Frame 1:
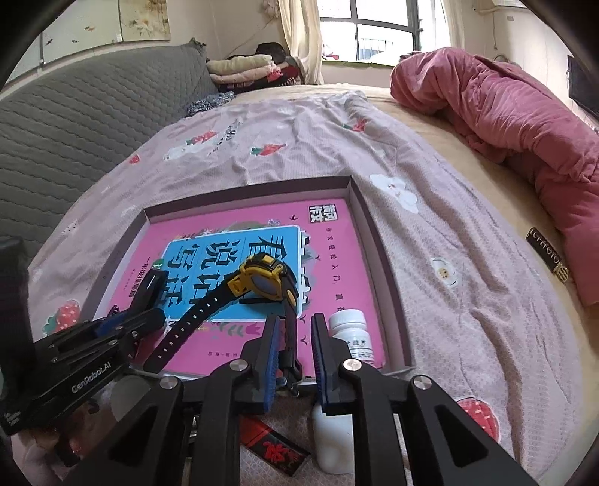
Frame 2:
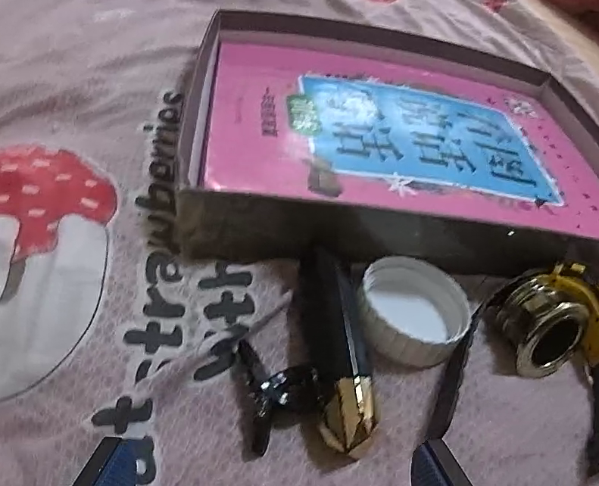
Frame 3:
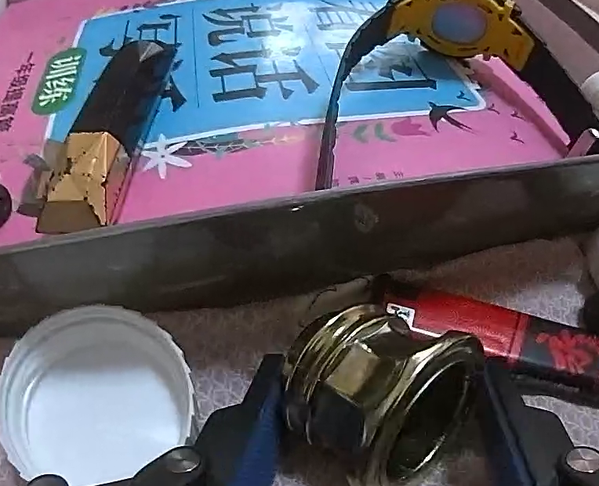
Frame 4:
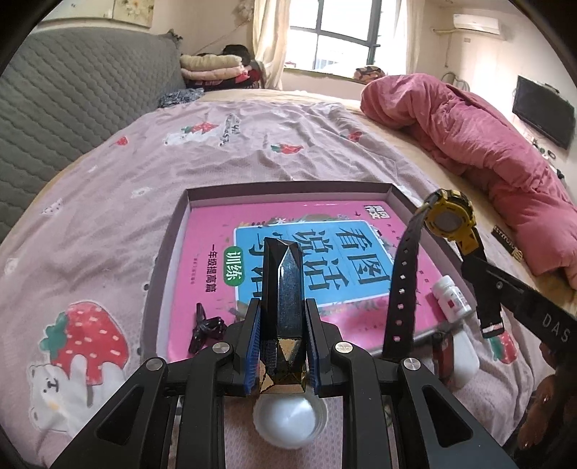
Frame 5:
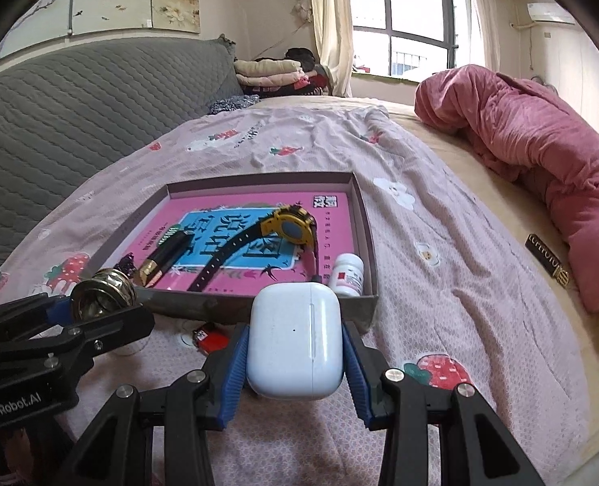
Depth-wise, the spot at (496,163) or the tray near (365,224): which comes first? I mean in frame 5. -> the tray near (365,224)
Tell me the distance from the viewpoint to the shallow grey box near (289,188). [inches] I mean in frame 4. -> 11.4 inches
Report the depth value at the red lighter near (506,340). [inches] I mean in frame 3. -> 4.8 inches
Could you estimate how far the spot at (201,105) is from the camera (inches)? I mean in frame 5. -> 46.2 inches
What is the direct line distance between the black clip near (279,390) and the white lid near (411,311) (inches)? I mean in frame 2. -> 2.8 inches
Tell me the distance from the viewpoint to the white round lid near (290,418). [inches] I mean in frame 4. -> 4.7 inches
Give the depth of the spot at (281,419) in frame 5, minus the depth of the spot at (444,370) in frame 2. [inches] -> -2.3 inches
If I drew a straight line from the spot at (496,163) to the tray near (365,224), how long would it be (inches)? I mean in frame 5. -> 22.5 inches
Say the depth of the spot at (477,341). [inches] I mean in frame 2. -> 7.8 inches
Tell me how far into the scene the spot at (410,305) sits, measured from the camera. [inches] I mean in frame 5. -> 7.1 inches
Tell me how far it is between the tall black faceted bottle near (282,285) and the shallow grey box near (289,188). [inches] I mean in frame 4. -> 8.0 inches
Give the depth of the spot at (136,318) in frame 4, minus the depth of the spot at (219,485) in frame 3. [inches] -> 3.4 inches
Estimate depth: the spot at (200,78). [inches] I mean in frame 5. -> 44.5 inches
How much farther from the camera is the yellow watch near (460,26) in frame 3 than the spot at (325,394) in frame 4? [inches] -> 4.5 inches
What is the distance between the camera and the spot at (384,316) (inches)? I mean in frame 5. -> 6.9 inches
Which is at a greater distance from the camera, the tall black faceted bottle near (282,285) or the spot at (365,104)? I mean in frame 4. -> the spot at (365,104)
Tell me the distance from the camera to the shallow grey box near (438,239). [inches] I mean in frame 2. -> 8.0 inches
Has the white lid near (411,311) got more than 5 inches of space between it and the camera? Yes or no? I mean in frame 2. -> yes
